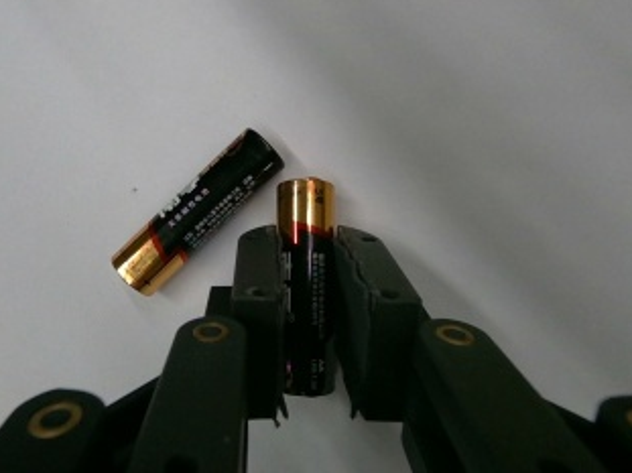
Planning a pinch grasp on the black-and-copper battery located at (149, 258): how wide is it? Just about 1.3 centimetres.
